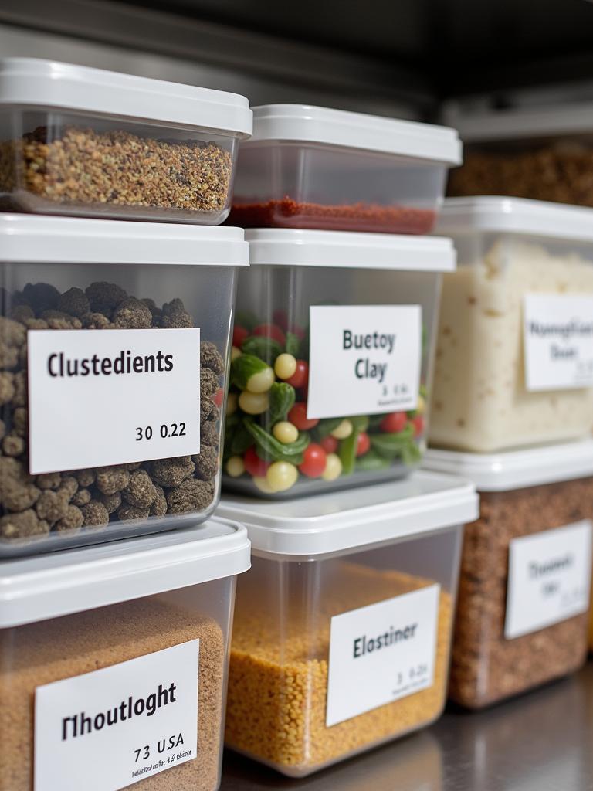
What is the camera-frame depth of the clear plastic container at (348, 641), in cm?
81.8
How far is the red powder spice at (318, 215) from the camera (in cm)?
83.6
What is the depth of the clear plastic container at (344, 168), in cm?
82.3
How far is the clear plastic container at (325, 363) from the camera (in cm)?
82.8
